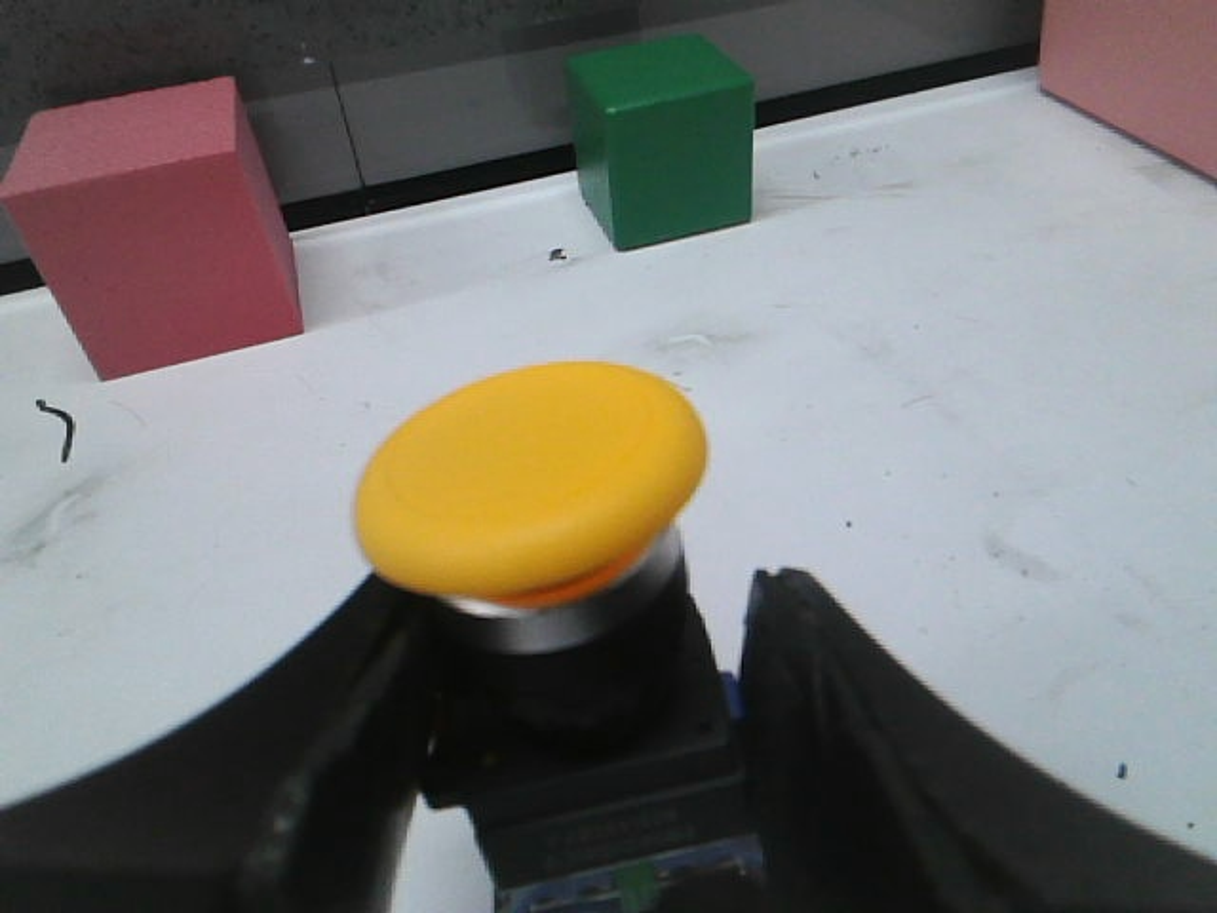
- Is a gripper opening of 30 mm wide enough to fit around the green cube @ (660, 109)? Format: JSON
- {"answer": false}
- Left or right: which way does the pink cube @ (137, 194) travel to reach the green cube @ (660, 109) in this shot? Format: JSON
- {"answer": "right"}
